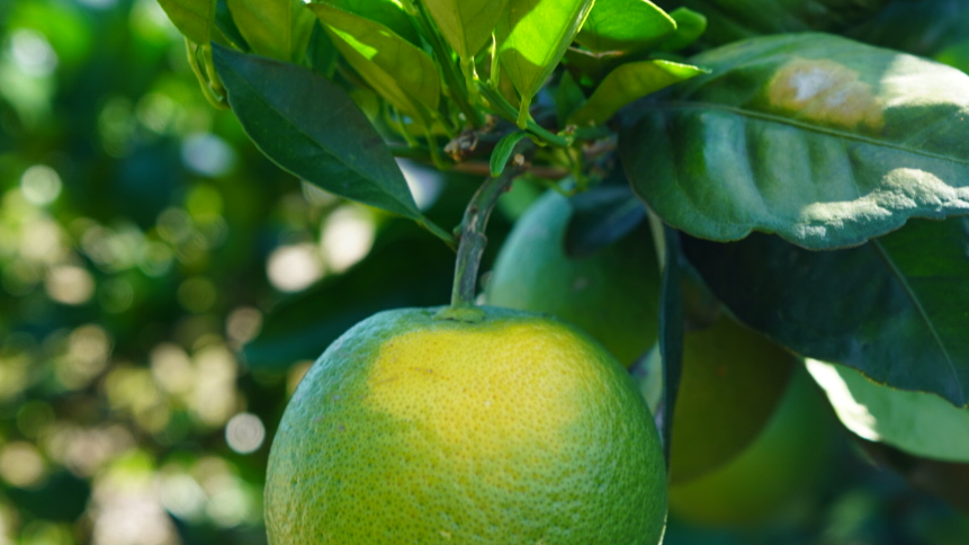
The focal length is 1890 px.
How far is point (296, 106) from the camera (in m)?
0.35
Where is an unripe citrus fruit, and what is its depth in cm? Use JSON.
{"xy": [463, 497], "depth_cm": 32.9}
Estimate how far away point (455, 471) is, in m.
0.33
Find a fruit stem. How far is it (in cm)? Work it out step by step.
Position in the image: (478, 229)
Endpoints: (451, 304), (521, 139)
Apparent size = √((521 − 451)² + (304 − 139)²) = 179 px
Real size ≈ 3.4 cm
Distance from the camera = focal length × real size / apparent size = 1890 × 3.4 / 179 = 35.9 cm
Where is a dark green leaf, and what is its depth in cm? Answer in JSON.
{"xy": [825, 142], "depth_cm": 33.3}
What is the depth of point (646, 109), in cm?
37.4
